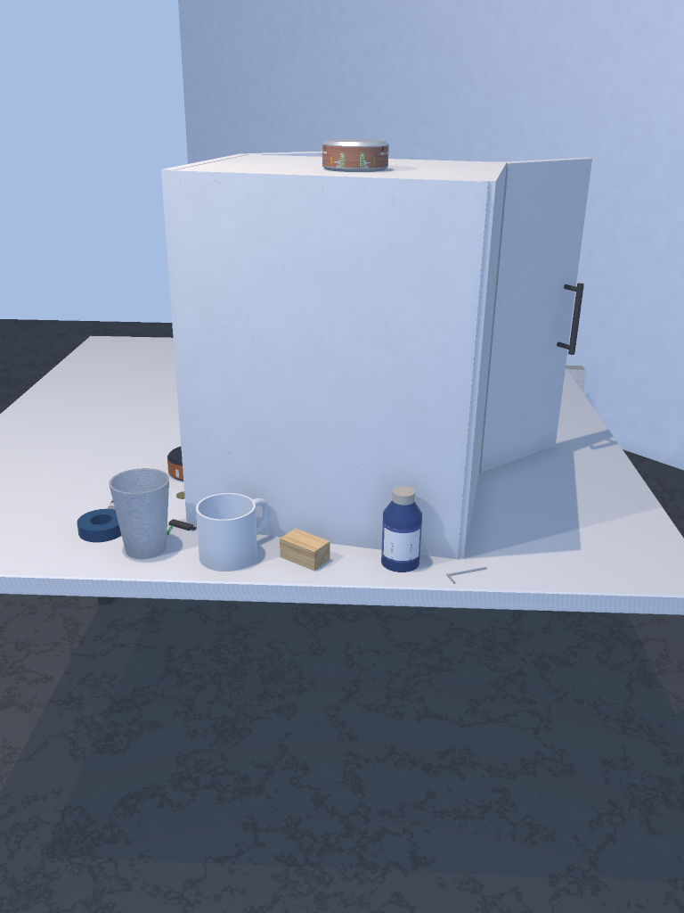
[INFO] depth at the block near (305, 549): 111.0 centimeters
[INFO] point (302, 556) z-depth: 111.8 centimeters
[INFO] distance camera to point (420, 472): 110.6 centimeters
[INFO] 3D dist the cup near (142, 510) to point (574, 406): 98.9 centimeters
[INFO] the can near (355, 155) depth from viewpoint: 101.7 centimeters
